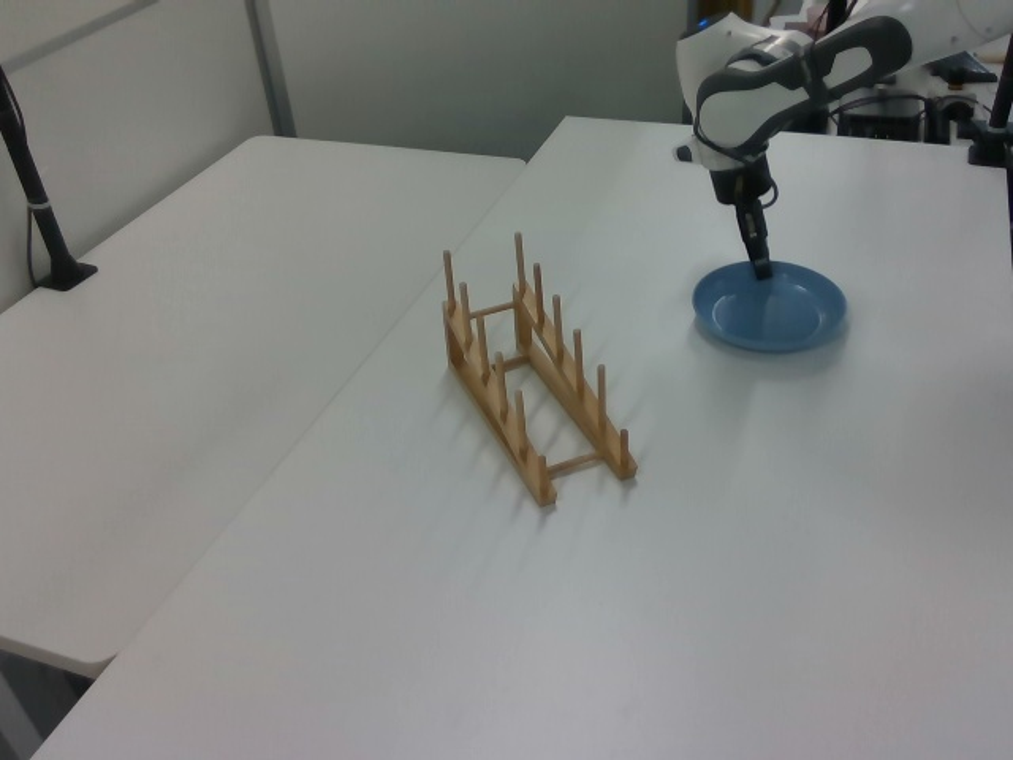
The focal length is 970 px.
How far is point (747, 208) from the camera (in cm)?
128.0
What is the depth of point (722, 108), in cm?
109.3
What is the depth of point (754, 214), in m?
1.284
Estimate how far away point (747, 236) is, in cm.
127.7
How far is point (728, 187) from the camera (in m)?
1.273
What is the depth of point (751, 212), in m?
1.283
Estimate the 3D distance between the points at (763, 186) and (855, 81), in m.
0.276
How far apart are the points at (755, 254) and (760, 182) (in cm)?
10.1
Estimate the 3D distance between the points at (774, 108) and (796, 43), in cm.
12.8
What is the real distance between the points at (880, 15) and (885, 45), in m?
0.030
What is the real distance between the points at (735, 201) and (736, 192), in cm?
1.4
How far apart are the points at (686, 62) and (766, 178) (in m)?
0.190
